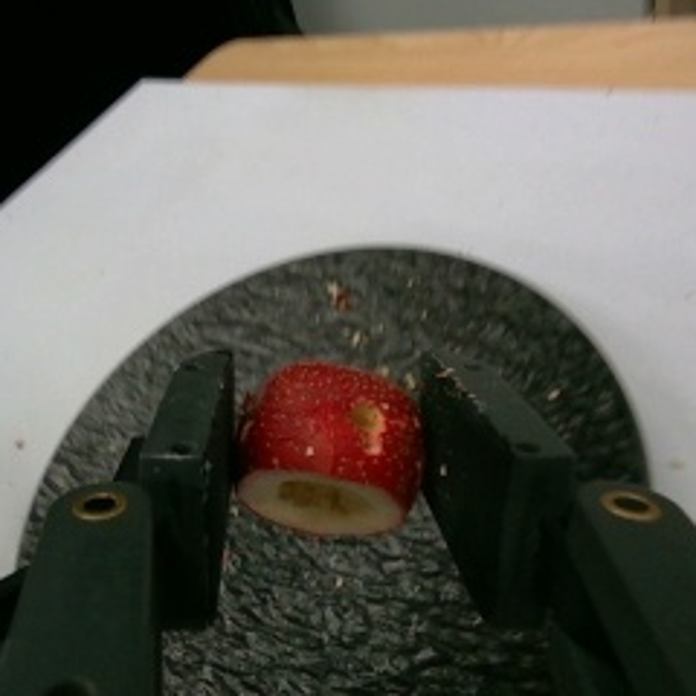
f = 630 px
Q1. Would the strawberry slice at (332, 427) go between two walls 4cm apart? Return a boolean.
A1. True

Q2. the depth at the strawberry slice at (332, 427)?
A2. 0.086m.

